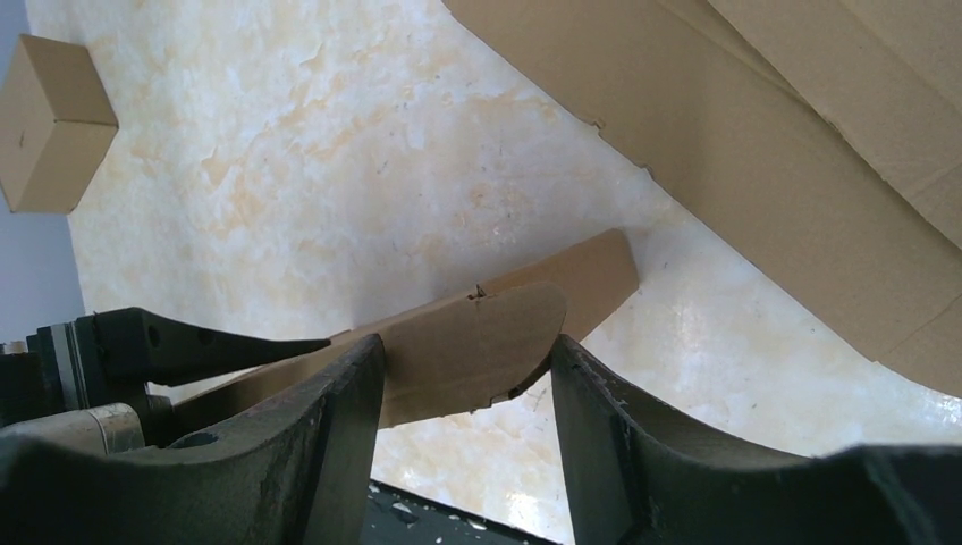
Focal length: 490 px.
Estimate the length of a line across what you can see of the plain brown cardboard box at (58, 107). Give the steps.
Physical size ~ 18.7 cm
Opposite edges: (58, 42), (58, 212)
Size in pixels = 212 - 42 = 170 px
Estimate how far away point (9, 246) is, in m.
0.568
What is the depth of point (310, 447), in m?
0.081
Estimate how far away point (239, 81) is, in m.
0.376
